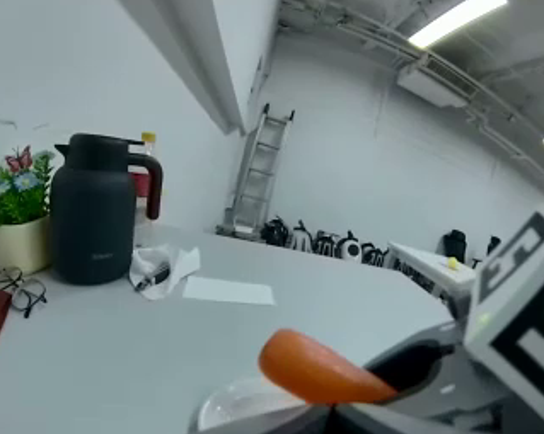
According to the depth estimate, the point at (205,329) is 31.4 centimeters from the camera.
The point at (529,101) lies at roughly 288.5 centimeters from the camera.
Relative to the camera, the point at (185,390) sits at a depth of 20.6 centimeters.
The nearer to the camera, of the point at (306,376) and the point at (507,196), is the point at (306,376).
